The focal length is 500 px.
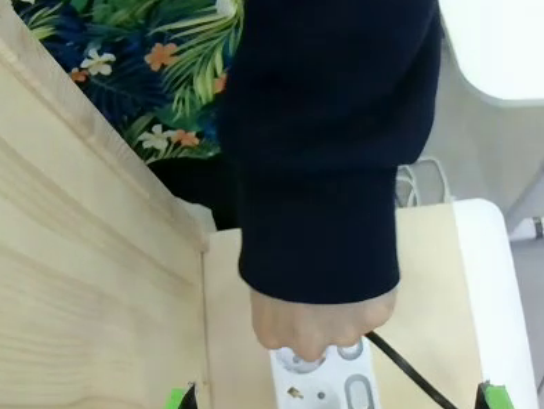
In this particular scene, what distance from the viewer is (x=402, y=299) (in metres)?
0.368

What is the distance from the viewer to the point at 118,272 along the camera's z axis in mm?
248

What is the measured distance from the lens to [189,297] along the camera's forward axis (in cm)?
35.7

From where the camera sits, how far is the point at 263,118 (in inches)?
8.48

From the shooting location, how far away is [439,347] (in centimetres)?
34.8

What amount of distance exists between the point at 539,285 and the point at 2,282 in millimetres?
1389

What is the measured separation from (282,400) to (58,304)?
0.602 feet

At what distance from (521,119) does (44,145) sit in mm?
1569

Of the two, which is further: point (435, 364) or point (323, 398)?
point (435, 364)

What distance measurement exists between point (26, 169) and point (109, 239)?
0.074 meters

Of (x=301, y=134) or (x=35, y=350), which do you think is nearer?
(x=35, y=350)

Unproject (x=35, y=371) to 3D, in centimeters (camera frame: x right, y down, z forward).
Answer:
(-8.8, 5.8, 16.2)

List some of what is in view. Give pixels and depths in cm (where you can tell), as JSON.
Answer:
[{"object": "power strip", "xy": [329, 402], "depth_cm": 31.0}, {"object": "cable", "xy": [420, 384]}]

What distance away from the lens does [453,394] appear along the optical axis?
1.088ft

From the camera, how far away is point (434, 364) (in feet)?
1.126

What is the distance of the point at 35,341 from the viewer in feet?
0.544

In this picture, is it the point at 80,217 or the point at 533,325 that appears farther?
the point at 533,325

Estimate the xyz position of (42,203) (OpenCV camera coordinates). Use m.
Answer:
(-0.093, -0.002, 0.187)
